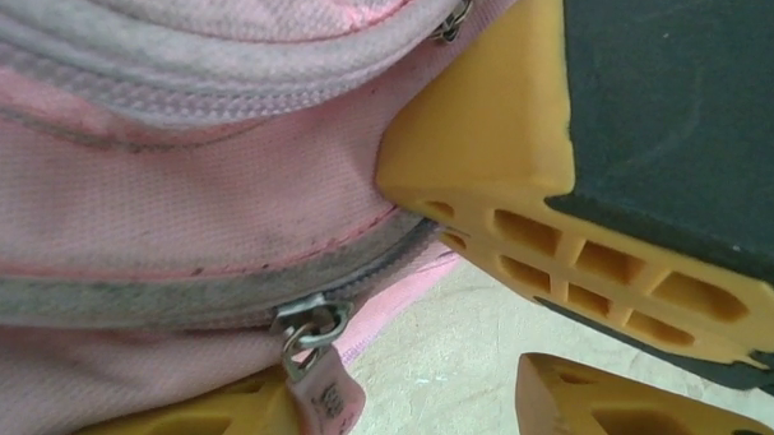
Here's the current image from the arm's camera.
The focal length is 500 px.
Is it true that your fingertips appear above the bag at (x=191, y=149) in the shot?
No.
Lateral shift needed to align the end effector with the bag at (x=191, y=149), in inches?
Left by 1.2 inches.
